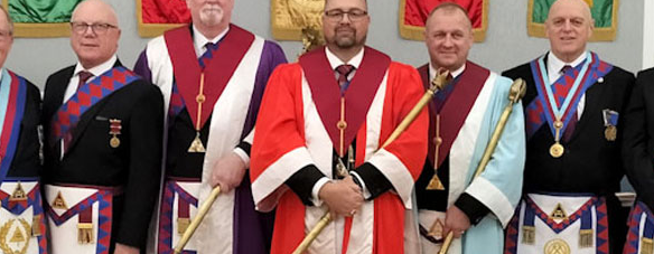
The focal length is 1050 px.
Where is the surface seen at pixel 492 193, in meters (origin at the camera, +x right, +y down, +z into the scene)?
(0.53, 0.21, 3.34)

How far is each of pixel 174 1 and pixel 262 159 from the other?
248 cm

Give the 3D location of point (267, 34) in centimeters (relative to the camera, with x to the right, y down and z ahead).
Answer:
(-32, -50, 562)

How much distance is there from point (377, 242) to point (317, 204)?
23 cm

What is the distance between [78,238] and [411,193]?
3.61 ft

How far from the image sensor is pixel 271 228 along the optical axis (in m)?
3.58

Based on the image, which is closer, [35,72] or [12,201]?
[12,201]

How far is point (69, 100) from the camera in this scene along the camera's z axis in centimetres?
347

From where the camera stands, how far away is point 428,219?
3.45 meters

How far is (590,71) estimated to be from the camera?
359 centimetres

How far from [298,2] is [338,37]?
224cm

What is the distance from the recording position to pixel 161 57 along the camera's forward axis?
3667 millimetres

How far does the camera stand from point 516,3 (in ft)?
18.5

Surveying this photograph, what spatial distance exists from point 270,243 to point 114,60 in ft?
2.67

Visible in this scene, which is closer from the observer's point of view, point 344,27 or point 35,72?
point 344,27

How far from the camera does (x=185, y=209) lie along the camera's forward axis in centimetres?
353

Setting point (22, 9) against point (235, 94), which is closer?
point (235, 94)

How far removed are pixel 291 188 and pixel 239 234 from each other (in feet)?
1.33

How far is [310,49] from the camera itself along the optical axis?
3.51 metres

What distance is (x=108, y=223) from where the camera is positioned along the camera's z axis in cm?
344

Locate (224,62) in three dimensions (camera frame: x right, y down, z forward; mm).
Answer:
(-352, -222, 3601)
